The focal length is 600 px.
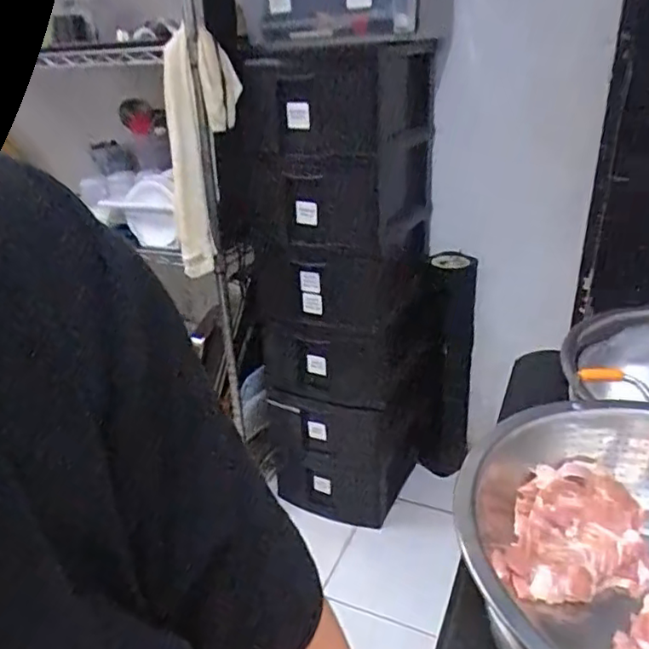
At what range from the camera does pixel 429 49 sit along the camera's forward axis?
3.866 feet

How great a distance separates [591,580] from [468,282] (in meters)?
0.887

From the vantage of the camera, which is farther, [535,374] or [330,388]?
[330,388]

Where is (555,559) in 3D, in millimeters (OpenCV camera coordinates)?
(215, 219, 561)

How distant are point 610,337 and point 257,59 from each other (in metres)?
0.909

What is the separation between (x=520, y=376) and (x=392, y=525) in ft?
2.642

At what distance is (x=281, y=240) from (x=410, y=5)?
54.0 cm

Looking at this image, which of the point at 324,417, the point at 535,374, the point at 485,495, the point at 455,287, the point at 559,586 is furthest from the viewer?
the point at 324,417

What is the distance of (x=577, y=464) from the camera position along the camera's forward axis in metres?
0.636

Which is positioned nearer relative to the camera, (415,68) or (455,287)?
(415,68)

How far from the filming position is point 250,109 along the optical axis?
125.7 cm

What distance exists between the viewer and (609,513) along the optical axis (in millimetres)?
593

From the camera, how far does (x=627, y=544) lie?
57.4 cm

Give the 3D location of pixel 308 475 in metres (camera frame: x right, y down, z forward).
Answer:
(-0.043, 0.409, 1.629)

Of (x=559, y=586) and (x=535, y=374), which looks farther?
(x=535, y=374)

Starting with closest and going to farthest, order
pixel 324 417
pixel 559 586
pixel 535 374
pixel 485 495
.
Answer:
pixel 559 586 < pixel 485 495 < pixel 535 374 < pixel 324 417

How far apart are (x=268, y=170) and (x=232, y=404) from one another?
26.48 inches

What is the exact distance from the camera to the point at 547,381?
943 millimetres

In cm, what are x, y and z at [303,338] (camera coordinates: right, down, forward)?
(-5.1, 3.4, 146.9)

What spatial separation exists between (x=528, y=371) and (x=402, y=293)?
0.486m

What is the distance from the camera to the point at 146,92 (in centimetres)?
126.9

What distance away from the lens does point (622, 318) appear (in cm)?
88.8

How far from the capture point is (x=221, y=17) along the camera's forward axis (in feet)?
4.030
